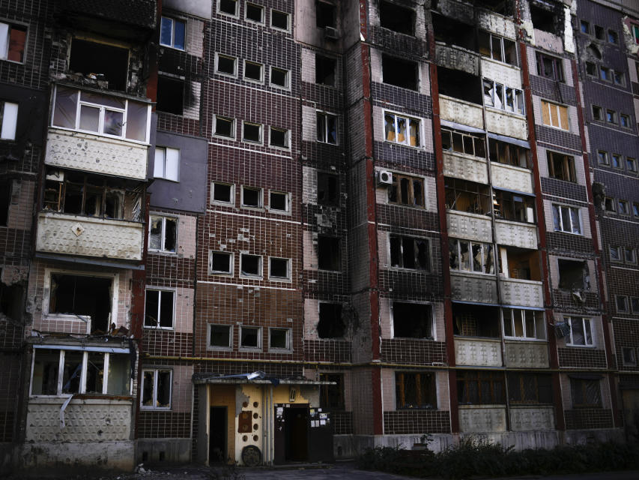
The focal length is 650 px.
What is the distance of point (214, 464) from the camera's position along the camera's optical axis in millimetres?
25028

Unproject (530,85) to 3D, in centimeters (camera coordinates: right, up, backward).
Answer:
(1199, 878, -3711)

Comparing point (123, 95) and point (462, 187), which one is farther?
point (462, 187)

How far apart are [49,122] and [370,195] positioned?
14334 millimetres

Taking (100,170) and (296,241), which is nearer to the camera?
(100,170)

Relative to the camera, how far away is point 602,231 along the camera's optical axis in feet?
125

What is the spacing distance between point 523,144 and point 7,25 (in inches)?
1027

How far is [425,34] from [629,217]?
667 inches

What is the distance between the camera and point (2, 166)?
907 inches

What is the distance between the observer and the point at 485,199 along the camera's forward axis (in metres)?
34.4

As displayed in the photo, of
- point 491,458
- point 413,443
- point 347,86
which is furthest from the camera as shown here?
point 347,86

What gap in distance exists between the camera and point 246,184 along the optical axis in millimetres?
29279

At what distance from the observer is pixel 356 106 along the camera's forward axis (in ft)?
105

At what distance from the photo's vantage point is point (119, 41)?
26.1 meters

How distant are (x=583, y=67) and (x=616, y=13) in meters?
6.45

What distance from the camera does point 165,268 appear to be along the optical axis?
2653 centimetres

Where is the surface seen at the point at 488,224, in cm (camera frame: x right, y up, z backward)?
(873, 80, -3370)

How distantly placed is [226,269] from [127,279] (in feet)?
16.5

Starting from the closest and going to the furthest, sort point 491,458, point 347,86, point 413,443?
point 491,458, point 413,443, point 347,86

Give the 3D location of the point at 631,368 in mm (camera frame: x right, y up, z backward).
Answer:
(17559, -7224, -36731)

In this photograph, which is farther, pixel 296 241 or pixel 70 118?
pixel 296 241

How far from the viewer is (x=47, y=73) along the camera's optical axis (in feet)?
80.3

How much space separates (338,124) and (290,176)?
4.25 metres
